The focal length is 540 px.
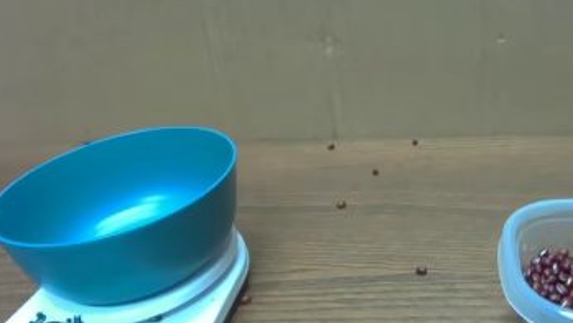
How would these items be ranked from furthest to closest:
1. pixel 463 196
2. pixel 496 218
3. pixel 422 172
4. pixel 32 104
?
pixel 32 104, pixel 422 172, pixel 463 196, pixel 496 218

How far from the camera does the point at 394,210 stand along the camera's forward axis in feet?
1.581

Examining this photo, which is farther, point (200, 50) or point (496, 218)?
point (200, 50)

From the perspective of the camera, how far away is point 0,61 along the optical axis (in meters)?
0.763

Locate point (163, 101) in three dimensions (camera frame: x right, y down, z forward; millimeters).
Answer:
(-154, -77, 708)

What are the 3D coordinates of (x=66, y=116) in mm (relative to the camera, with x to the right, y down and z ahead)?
(-295, -62, 768)

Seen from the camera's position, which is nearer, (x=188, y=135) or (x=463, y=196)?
(x=188, y=135)

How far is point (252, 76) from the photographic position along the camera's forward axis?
65.4 cm

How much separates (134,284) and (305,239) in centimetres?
16.4

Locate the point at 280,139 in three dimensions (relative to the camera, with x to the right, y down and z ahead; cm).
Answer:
(-0.5, -2.8, 67.8)

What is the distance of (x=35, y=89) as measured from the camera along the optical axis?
2.513ft

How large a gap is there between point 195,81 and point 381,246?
0.354 meters

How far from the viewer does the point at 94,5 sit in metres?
0.682

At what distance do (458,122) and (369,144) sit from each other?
4.15 inches

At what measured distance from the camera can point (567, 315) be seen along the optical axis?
0.234 metres

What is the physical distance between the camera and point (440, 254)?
0.411 meters

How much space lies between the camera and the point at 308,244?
1.499ft

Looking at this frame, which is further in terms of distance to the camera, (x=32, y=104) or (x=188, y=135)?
(x=32, y=104)

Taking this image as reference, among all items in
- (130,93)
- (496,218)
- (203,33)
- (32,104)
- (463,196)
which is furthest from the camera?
(32,104)

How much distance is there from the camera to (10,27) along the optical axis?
0.735m

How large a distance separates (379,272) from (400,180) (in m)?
0.151

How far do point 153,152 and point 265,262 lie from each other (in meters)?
0.132

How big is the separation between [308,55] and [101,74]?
28.2cm
